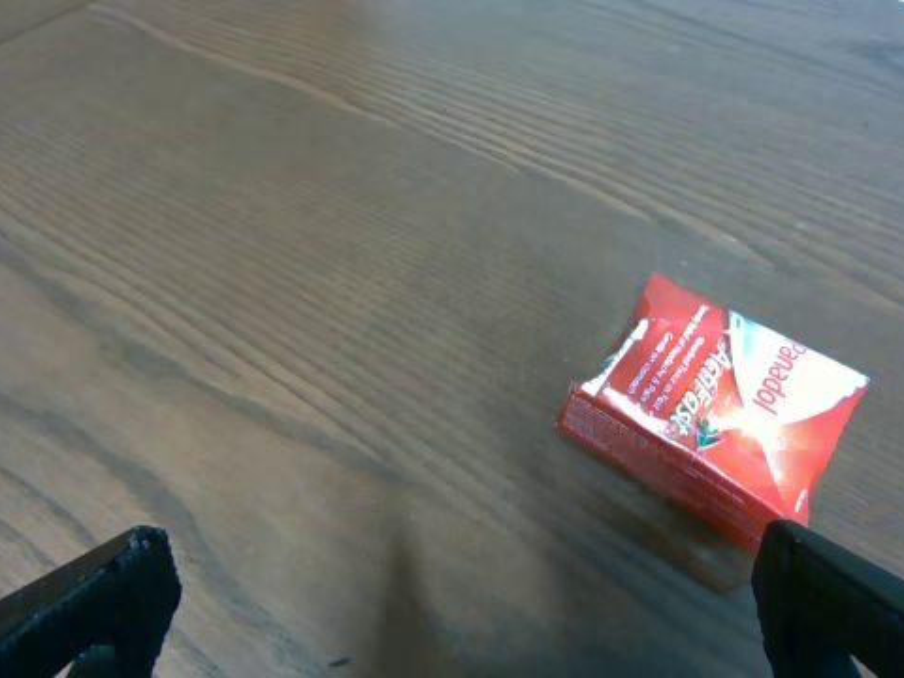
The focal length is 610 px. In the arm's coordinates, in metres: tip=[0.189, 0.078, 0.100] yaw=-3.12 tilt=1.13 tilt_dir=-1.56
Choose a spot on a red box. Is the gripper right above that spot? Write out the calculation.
Red box: pixel (712, 407)
Spot straight below the gripper: below the image
Offset right in the image ~ 0.090 m
Offset up in the image ~ 0.076 m
Image right, in the arm's axes = (cos(yaw), sin(yaw)) = (cos(-3.12), sin(-3.12)) = (-1.000, -0.022)
Image up, in the arm's axes = (-sin(yaw), cos(yaw)) = (0.022, -1.000)
Move = offset right * image right + offset up * image up = 0.090 * (-1.000, -0.022) + 0.076 * (0.022, -1.000) = (-0.088, -0.078) m
New position = tip + move = (0.189, 0.078) + (-0.088, -0.078) = (0.101, 0.000) m
Length of the move = sqrt((-0.088)**2 + (-0.078)**2) = 0.118 m
Lined up (within 0.02 m)? 0.118 >= 0.02, so no
